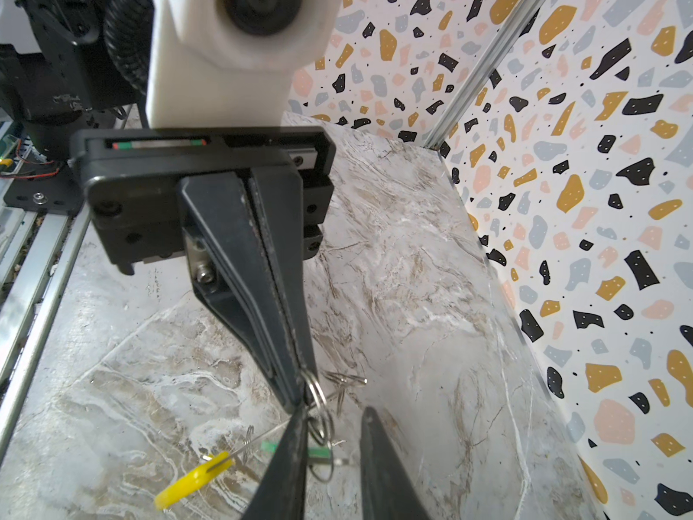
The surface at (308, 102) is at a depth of 73.2 cm.
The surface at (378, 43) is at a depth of 65.3 cm.
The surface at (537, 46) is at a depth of 62.5 cm.
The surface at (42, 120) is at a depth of 32.3 cm.
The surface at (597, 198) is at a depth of 51.6 cm.
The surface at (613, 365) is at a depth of 48.3 cm.
